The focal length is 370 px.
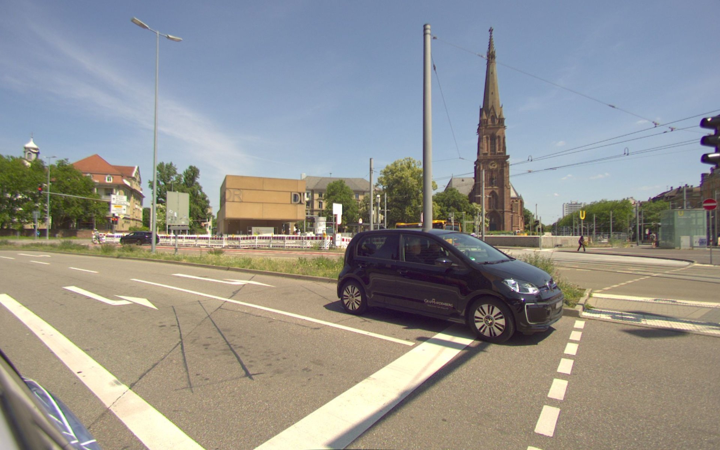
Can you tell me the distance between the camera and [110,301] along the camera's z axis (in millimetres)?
8054

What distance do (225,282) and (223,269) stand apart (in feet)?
8.87

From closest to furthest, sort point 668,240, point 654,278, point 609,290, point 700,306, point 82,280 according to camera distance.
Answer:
point 700,306 < point 609,290 < point 82,280 < point 654,278 < point 668,240

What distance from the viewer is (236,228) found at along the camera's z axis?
4535 centimetres

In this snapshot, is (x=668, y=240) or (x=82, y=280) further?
(x=668, y=240)

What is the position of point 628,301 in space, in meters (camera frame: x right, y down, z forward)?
(6.02, 1.66, 8.21)

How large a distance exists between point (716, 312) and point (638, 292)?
304cm

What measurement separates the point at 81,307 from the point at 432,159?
8887mm

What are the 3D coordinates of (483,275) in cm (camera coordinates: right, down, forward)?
(173, 67, 499)

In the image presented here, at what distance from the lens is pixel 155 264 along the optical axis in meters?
17.0

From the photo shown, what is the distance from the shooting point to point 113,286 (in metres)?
10.2

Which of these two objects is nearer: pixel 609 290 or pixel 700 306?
pixel 700 306

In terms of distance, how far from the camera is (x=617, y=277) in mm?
12881

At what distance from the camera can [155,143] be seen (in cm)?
2031

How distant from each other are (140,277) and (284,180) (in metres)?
32.5

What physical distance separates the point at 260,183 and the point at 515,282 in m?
40.4

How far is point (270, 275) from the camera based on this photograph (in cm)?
1167

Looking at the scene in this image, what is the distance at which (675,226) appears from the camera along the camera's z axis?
3977 cm

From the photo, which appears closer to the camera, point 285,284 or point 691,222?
point 285,284

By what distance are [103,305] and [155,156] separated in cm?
1498

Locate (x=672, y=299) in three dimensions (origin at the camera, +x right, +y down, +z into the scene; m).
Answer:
(7.22, 1.68, 8.49)

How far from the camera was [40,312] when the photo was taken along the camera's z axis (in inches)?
276

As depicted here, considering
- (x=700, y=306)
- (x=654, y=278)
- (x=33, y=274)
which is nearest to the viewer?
(x=700, y=306)
